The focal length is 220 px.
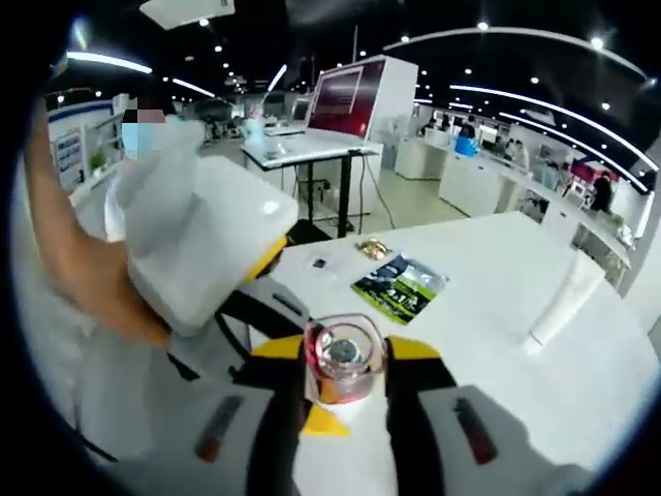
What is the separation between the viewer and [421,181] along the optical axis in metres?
3.713

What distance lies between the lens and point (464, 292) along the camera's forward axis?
0.354 meters

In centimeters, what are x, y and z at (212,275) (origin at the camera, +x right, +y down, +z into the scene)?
(-4.4, 1.1, 6.1)

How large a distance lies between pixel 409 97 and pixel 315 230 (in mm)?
4139

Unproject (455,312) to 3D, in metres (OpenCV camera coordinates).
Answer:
(0.185, 0.117, 0.314)

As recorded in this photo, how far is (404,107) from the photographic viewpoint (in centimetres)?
400.3

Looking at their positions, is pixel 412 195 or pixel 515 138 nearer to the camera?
pixel 412 195

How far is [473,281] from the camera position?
38.0cm

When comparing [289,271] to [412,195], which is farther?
[412,195]

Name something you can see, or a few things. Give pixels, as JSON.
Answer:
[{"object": "clear jar", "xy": [343, 362]}]

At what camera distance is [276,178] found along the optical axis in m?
1.684

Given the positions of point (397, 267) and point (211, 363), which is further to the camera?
point (397, 267)

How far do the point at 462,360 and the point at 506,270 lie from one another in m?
0.308

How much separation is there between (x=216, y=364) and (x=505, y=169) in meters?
3.475

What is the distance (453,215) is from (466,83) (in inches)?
160.45

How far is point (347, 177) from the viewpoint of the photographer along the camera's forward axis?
28.72 inches

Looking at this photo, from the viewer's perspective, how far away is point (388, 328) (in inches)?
11.38

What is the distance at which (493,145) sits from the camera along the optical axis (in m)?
4.209
